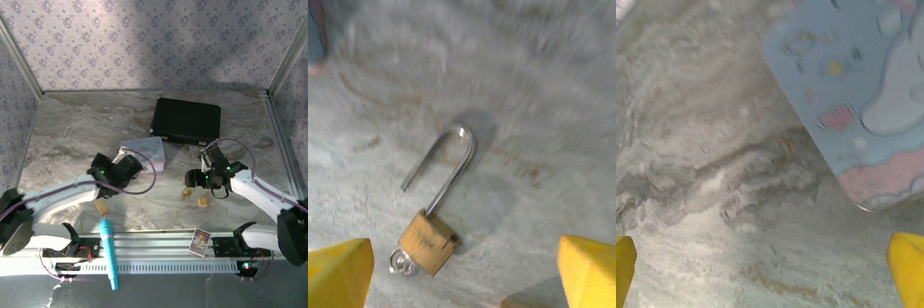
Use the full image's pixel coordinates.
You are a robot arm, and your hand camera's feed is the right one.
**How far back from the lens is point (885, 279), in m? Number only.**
0.170

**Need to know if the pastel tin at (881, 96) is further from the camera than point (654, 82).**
no

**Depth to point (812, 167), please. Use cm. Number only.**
21.1

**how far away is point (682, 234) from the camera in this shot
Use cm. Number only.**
26.9

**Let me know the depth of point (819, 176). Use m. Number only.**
0.207

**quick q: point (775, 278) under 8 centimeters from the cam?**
no

